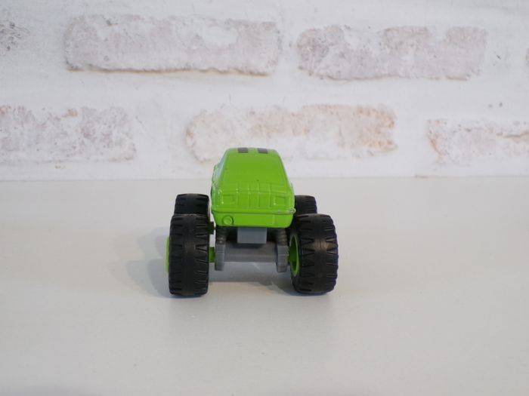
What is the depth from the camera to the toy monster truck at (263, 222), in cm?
25.1
